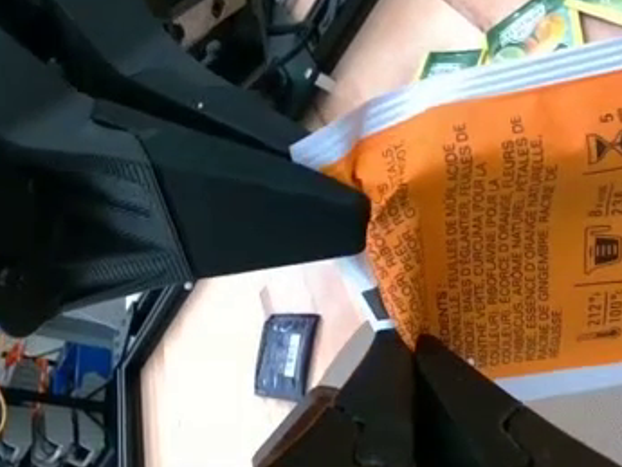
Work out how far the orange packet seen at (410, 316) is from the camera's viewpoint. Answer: About 100mm from the camera.
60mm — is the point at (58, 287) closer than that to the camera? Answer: No
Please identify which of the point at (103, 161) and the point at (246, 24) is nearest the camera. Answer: That would be the point at (103, 161).
